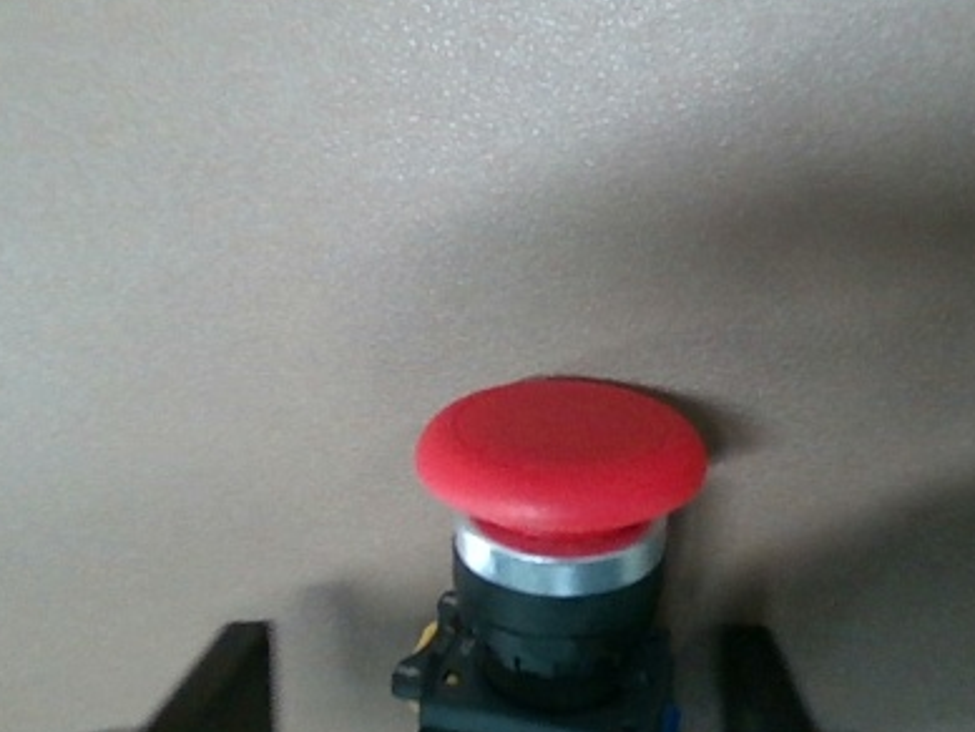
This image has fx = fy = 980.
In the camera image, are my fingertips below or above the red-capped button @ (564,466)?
below
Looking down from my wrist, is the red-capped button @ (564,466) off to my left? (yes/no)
no
